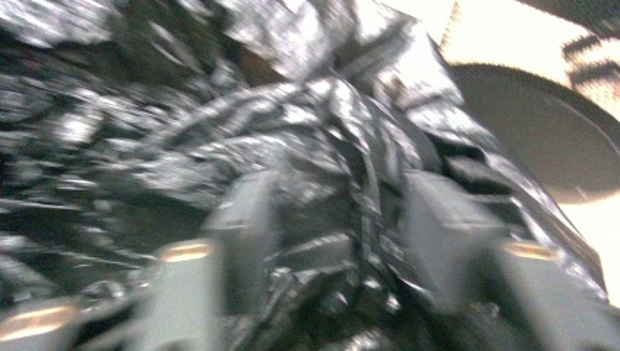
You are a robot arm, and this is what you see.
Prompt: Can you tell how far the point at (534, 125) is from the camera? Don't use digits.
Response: Thirty-two centimetres.

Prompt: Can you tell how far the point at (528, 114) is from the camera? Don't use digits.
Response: Thirty-three centimetres.

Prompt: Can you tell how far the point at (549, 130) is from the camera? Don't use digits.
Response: Thirty-one centimetres.

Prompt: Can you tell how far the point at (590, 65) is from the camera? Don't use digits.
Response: Thirty-nine centimetres.

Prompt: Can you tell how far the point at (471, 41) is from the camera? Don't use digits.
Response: Forty-three centimetres.

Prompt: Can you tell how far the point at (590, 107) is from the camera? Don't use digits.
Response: Thirty-four centimetres.

